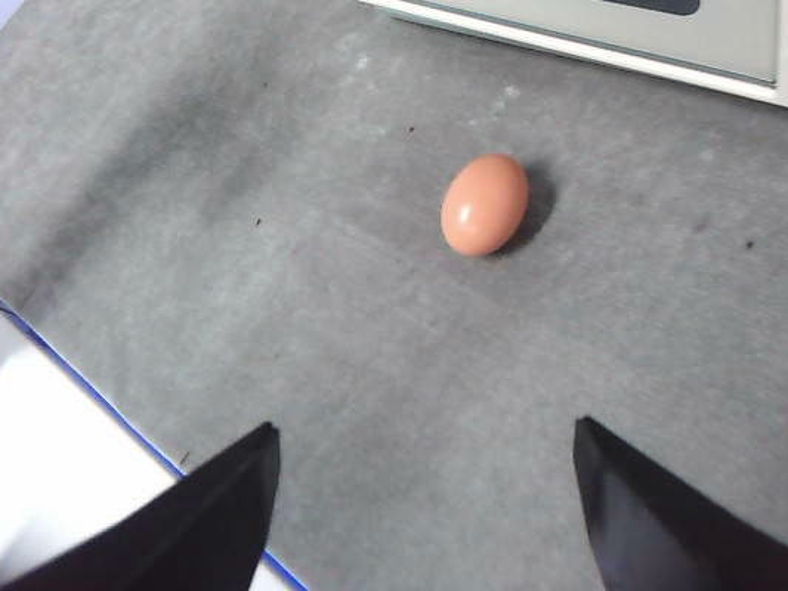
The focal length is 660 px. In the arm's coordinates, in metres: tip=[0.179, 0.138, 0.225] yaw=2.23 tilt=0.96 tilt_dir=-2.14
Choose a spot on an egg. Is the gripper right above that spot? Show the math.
Egg: pixel (484, 204)
Spot straight below the gripper: (627, 567)
Error right in the picture ≈ -0.041 m
Error up in the picture ≈ 0.168 m
Picture right, in the arm's axes = (cos(yaw), sin(yaw)) = (cos(2.23), sin(2.23)) = (-0.612, 0.790)
Picture up, in the arm's axes = (-sin(yaw), cos(yaw)) = (-0.790, -0.612)
Move = error right × picture right + error up × picture up = -0.041 × (-0.612, 0.790) + 0.168 × (-0.790, -0.612) = (-0.108, -0.135) m
Target = tip + move = (0.179, 0.138) + (-0.108, -0.135) = (0.071, 0.003) m
Length of the move = √((-0.108)² + (-0.135)²) = 0.173 m
Lined up (within 0.02 m)? 0.173 ≥ 0.02, so no
